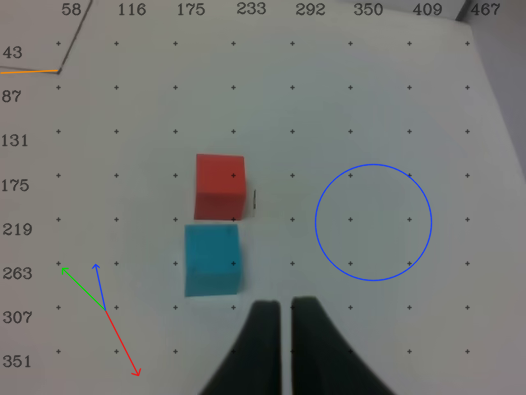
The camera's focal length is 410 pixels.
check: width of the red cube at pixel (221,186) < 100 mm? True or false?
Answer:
True
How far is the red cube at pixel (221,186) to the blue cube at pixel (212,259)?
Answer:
69 mm
